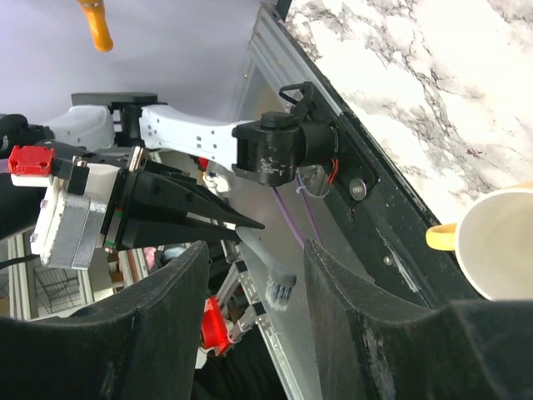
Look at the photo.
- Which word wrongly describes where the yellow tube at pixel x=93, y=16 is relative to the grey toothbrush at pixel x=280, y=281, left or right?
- right
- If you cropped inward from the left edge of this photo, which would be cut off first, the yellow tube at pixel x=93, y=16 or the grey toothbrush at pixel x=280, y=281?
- the yellow tube
